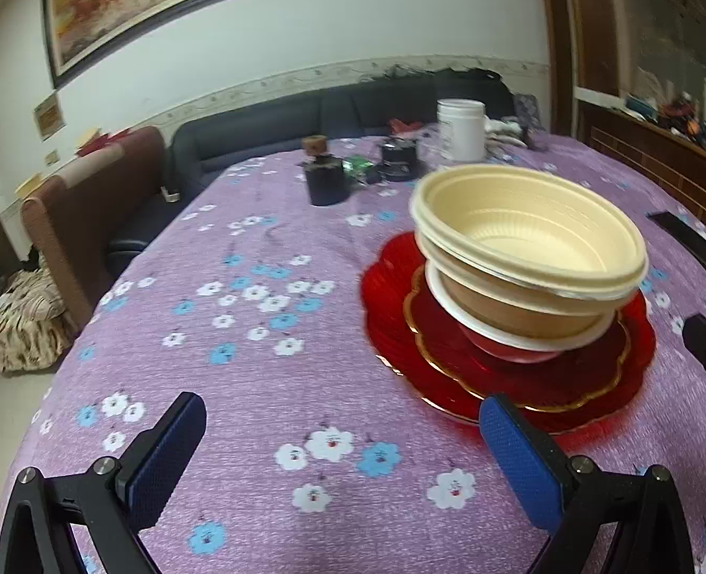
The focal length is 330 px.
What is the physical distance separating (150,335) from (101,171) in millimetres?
1344

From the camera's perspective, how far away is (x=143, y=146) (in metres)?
1.367

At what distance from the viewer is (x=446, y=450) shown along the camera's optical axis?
160 mm

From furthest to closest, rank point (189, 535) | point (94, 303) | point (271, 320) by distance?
point (94, 303), point (271, 320), point (189, 535)

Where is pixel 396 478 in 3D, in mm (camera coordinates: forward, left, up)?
(150, -24, -101)

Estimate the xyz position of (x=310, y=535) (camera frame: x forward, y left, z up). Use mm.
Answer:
(127, 20, -123)

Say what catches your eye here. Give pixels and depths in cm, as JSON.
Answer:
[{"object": "white-and-red bowl", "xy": [503, 340], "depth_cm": 15.4}]

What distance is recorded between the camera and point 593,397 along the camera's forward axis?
13.5 cm

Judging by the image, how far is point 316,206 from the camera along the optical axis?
0.441 meters

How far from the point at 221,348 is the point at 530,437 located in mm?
231

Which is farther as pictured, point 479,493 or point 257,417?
point 257,417

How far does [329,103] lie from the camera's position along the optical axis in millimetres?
1373

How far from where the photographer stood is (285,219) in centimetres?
41.9

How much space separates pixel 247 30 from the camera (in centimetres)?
127.6

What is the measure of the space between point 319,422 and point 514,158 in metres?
0.567

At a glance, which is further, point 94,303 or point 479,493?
point 94,303

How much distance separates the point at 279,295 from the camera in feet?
0.954

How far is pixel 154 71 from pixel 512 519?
221.4 centimetres
